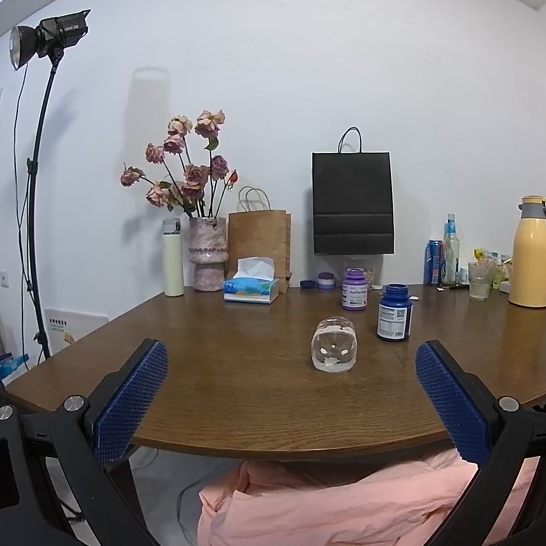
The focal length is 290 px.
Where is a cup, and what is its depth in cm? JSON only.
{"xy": [334, 344], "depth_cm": 39.0}
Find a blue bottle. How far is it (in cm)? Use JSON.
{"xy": [395, 312], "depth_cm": 48.4}
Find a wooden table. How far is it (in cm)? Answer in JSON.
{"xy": [221, 399], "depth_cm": 31.8}
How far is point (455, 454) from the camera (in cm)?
24.3
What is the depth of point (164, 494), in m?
0.383
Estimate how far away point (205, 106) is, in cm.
96.1
